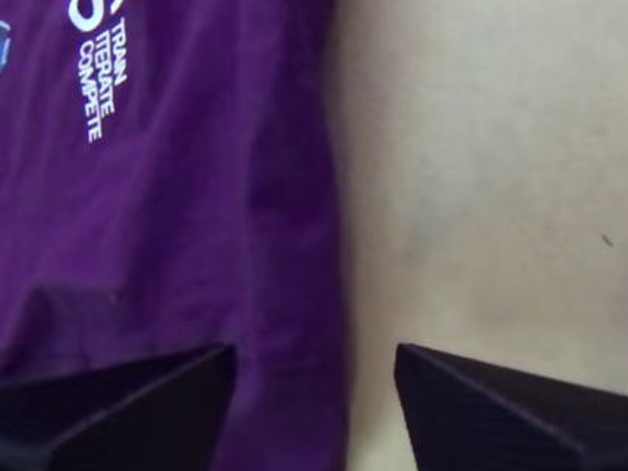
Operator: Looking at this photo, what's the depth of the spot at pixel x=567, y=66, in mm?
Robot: 110 mm.
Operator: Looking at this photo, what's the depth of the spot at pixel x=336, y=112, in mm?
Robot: 135 mm.
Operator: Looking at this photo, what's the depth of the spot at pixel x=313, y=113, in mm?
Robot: 121 mm.
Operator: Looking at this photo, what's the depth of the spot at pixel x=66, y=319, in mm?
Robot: 170 mm.
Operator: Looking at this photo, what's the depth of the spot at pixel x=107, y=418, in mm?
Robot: 53 mm.
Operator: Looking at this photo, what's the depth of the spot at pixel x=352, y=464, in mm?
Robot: 142 mm.
